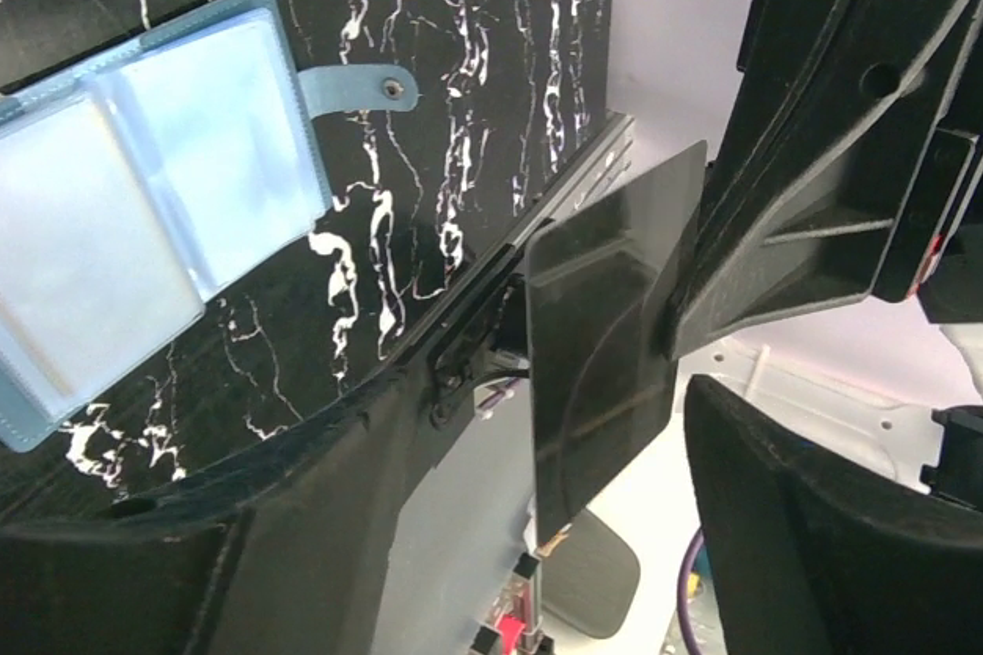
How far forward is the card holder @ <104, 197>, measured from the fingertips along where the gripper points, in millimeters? It's 84 millimeters.
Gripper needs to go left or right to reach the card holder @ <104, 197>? Confirmed: left.
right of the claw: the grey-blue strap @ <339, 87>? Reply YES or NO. NO
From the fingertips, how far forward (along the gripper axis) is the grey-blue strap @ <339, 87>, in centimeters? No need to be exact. About 20 centimeters.
